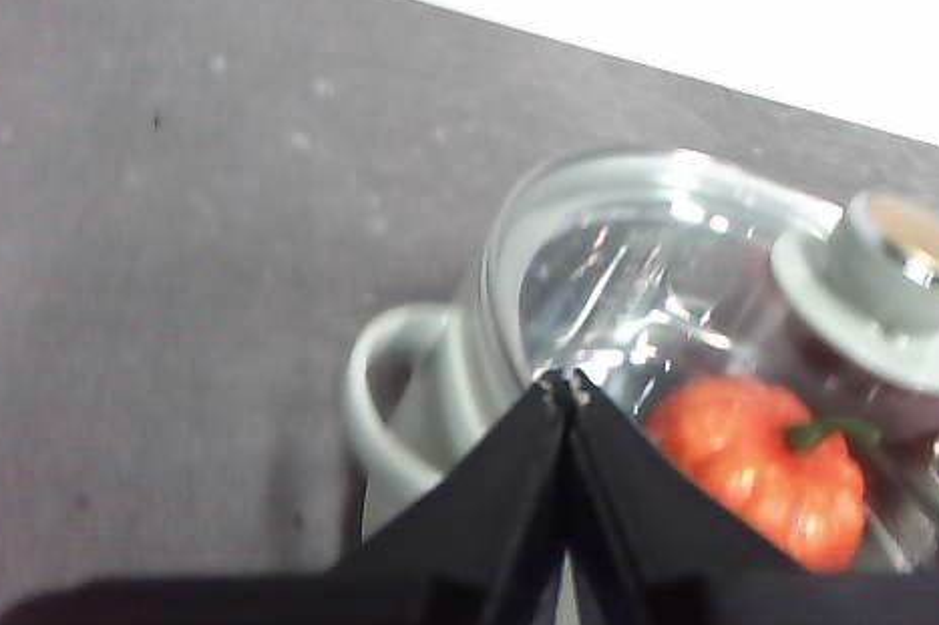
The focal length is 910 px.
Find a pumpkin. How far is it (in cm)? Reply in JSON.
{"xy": [761, 465], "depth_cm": 30.4}
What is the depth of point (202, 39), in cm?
60.3
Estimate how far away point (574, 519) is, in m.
0.110
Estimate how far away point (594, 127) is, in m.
0.733
